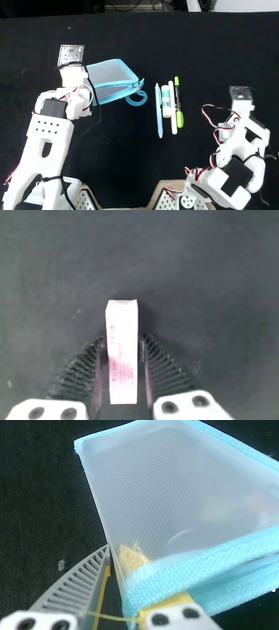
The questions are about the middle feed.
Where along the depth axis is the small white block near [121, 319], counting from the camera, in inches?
approx. 4.1in

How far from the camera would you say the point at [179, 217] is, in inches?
approx. 4.4in

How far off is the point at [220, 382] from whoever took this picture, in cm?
approx. 14.2cm

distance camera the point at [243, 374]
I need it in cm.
approx. 14.3cm

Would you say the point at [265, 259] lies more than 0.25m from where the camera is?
no

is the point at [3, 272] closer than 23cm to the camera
yes

